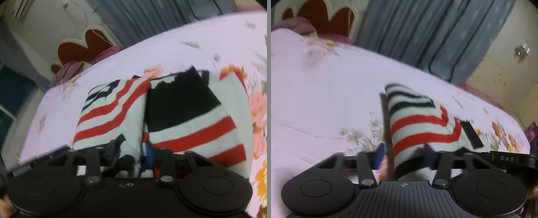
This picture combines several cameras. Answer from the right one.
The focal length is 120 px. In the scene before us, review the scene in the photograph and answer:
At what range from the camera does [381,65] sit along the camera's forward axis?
390 millimetres

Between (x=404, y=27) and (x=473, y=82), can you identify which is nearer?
(x=404, y=27)

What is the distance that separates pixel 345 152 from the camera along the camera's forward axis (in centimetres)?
16.2

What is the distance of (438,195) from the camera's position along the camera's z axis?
0.049 meters

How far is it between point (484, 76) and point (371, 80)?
1.803 meters

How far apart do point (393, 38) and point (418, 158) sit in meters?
1.386

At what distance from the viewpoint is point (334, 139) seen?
0.169 m

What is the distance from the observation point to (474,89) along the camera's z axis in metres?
1.635

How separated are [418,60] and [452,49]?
45.2 centimetres

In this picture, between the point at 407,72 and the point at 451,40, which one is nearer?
the point at 407,72

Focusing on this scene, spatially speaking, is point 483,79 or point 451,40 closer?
point 451,40

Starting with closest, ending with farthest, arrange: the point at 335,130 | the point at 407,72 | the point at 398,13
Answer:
the point at 335,130
the point at 407,72
the point at 398,13

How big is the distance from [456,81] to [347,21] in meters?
1.563

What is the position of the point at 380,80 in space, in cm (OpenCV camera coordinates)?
(-6.6, -7.9, 33.3)

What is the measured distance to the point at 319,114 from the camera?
7.24 inches

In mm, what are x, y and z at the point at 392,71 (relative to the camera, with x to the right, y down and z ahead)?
(-38, -122, 391)

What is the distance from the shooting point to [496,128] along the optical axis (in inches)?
18.03

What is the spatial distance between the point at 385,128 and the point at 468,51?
5.109ft

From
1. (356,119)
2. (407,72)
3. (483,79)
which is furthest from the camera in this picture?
(483,79)

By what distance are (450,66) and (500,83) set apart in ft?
3.336

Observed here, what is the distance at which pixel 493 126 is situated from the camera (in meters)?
0.461

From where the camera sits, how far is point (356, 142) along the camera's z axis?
183 millimetres

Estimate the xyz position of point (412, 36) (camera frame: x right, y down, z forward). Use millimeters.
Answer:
(84, -816, 1218)
